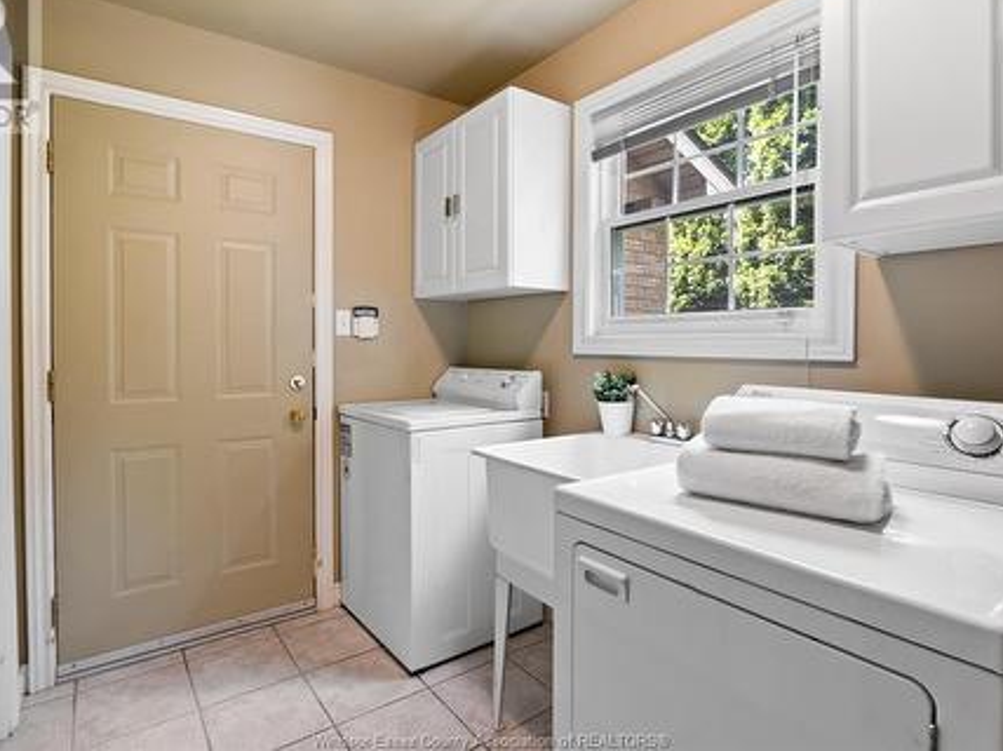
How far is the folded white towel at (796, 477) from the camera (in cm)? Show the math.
Edge pixels: (676, 472), (891, 493)
Physical span ≈ 37.1 cm
Apparent span = √((891 - 676)² + (493 - 472)²) = 216 px
Focal length ≈ 550 px
Depth = focal length × physical span / apparent span = 550 × 37.1 / 216 = 94.5 cm
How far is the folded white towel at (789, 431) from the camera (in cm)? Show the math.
Edge pixels: (701, 419), (859, 435)
Physical span ≈ 28.9 cm
Apparent span = √((859 - 701)² + (435 - 419)²) = 159 px
Depth = focal length × physical span / apparent span = 550 × 28.9 / 159 = 100.0 cm
